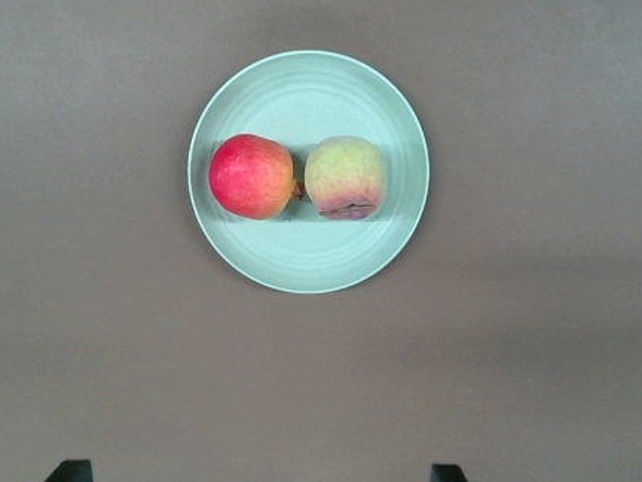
The z-distance from the camera to the surface at (x=341, y=130) is 558mm.
The camera's distance to the surface at (x=436, y=37) comes out to 545mm.
Along the camera's viewing axis, the surface at (x=632, y=161) is 565mm out.
The surface at (x=27, y=372) has a depth from the camera of 596mm.
The camera sees the surface at (x=18, y=283) at a depth of 581mm.
Judging by eye, the surface at (x=385, y=39) is 546mm from the camera.
